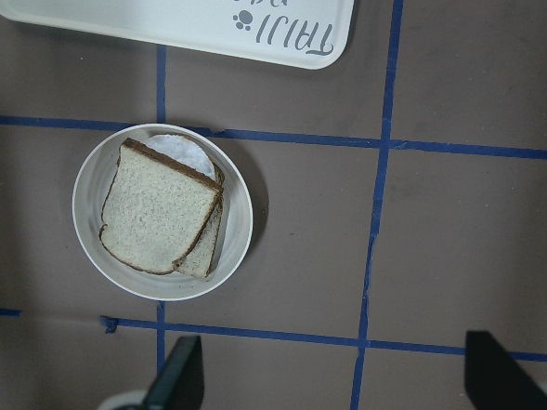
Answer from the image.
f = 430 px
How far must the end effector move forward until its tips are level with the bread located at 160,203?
29.1 centimeters.
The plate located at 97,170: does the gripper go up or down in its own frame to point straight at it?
Up.
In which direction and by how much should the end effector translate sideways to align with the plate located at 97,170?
Left 23.3 centimeters.
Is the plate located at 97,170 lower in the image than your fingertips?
No.
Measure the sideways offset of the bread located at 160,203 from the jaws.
Left 15.7 centimeters.
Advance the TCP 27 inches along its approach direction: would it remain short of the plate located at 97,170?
No.
